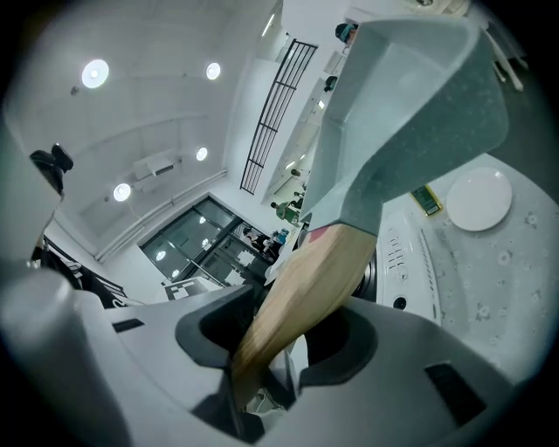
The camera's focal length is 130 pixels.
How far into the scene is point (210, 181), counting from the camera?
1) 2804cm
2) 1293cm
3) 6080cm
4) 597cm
4
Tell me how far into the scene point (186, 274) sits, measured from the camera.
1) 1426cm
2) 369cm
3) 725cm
2
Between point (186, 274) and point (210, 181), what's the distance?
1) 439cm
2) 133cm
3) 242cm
1
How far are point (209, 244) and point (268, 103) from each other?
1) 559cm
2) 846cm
1
